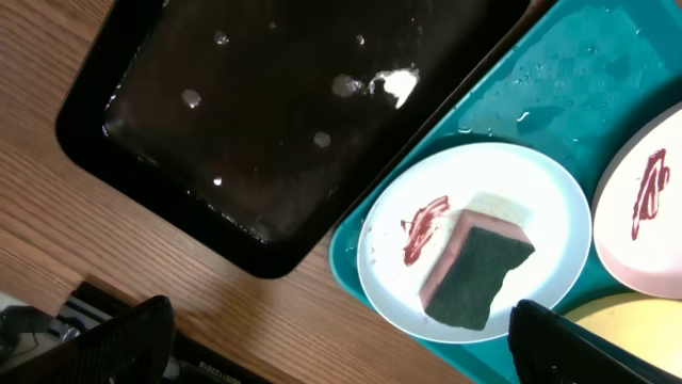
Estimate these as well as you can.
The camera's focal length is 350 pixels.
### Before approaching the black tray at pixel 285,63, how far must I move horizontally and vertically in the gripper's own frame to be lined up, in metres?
Left 0.040 metres; up 0.047 metres.

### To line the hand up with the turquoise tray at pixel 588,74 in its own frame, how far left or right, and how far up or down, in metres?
Right 0.177 metres; up 0.040 metres.

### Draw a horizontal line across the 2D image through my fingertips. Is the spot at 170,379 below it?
Yes.

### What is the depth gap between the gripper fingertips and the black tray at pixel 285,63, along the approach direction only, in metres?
Around 0.187 metres.

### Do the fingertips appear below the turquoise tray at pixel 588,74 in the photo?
Yes.

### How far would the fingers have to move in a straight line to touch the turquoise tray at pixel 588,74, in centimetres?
Around 26.2 centimetres.

